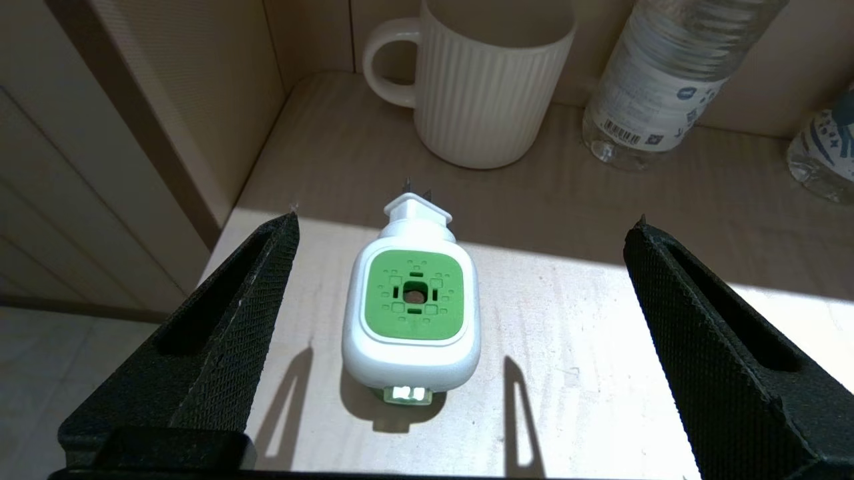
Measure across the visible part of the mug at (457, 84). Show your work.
True size ≈ 11.8 cm
Edge pixels: (367, 84), (556, 84)
Size in the image = 556 - 367 = 189 px
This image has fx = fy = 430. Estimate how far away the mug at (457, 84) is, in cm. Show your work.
Depth = focal length * true size / size in the image = 430 * 11.8 / 189 = 26.8 cm
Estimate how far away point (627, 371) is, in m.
0.235
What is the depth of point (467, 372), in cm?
15.5
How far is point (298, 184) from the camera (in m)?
0.289
